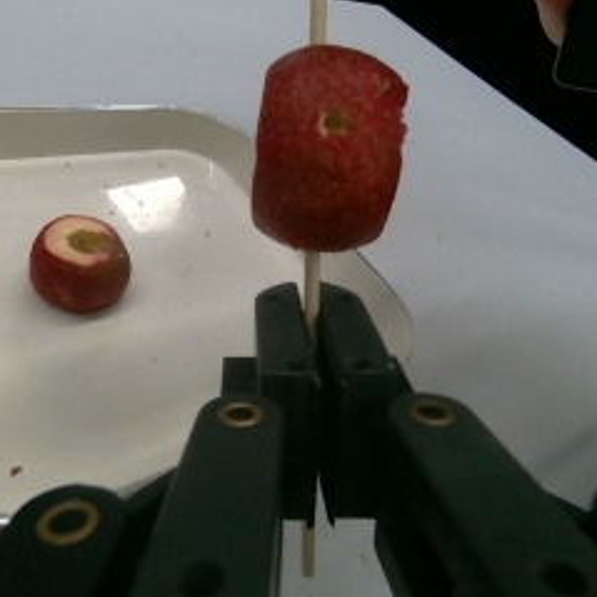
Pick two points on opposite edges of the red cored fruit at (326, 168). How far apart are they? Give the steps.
Real size ≈ 2.8 cm
Edges: (315, 251), (342, 48)
Apparent size = √((342 - 315)² + (251 - 48)²) = 205 px
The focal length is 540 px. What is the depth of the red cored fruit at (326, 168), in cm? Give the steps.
Depth = focal length · real size / apparent size = 540 · 2.8 / 205 = 7.4 cm
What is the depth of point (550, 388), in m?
0.21
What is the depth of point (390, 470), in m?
0.07
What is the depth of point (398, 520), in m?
0.07
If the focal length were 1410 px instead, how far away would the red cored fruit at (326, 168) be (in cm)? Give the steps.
Depth = focal length · real size / apparent size = 1410 · 2.8 / 205 = 19.3 cm
